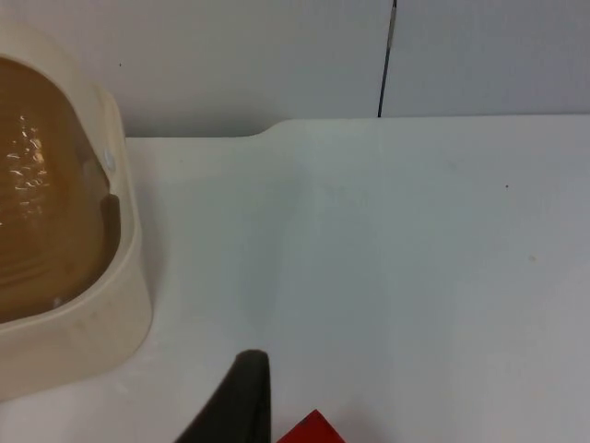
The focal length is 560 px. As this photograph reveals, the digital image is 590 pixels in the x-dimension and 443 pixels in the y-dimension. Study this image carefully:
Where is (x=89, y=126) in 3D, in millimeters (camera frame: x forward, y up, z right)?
(423, 83, -152)

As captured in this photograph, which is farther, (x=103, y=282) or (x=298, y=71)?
(x=298, y=71)

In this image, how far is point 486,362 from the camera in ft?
1.611

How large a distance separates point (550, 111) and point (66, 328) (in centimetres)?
58.9

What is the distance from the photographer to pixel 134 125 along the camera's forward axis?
697mm

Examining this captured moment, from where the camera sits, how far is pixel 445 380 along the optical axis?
0.481 meters

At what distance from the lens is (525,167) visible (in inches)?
24.81

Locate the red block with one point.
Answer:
[312, 432]

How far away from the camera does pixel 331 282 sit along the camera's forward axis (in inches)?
21.35

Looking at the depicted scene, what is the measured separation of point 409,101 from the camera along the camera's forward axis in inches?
26.26

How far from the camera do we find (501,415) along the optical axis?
0.463 m

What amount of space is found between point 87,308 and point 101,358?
9.8 centimetres

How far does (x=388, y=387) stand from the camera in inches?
18.84

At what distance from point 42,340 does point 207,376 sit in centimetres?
14.3

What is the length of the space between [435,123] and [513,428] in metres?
0.365

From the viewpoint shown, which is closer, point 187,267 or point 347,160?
point 187,267

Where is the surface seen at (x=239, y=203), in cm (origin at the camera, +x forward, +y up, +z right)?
(60.5, 3.7, -5.9)

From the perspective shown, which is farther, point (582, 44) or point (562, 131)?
point (562, 131)
